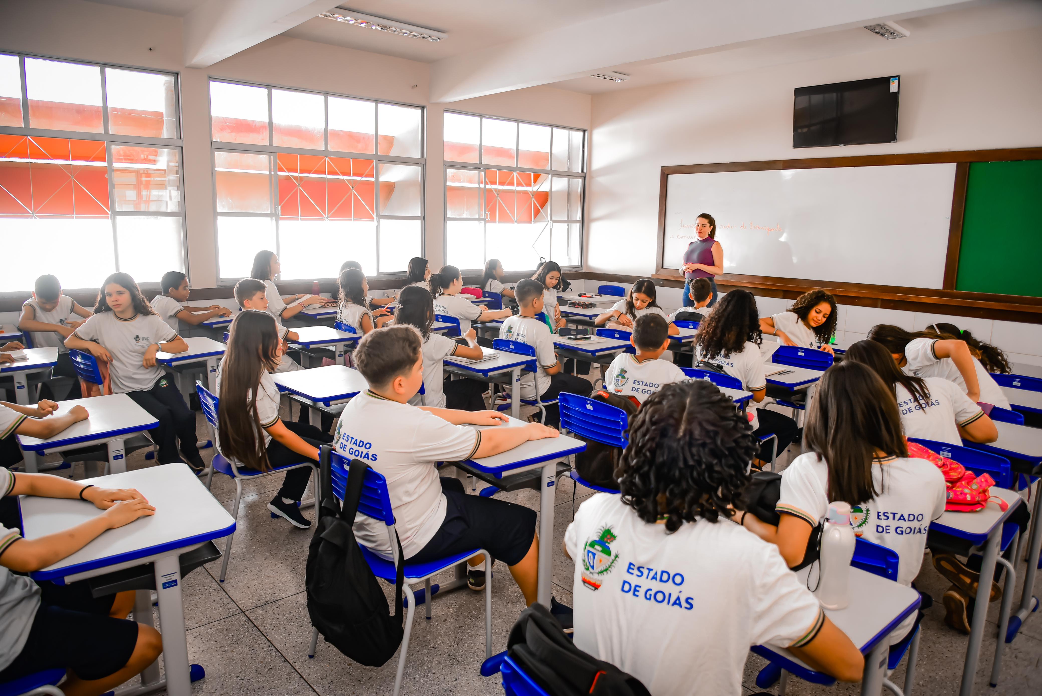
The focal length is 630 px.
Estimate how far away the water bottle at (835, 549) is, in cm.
136.6
